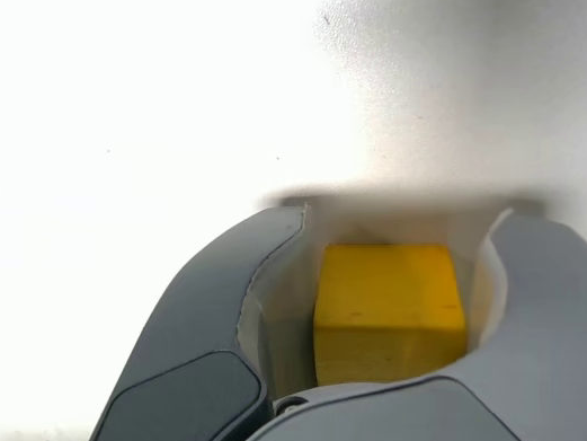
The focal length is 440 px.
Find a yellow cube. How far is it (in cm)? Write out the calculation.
Location: (389, 311)
Edge pixels: (315, 315), (462, 306)
Span in pixels = √((462 − 315)² + (315 − 306)²) = 147 px
Real span ≈ 3.9 cm
Depth = focal length × real span / span in pixels = 440 × 3.9 / 147 = 11.7 cm
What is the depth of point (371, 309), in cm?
11.7
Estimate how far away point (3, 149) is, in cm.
14.2
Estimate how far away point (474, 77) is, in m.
0.114
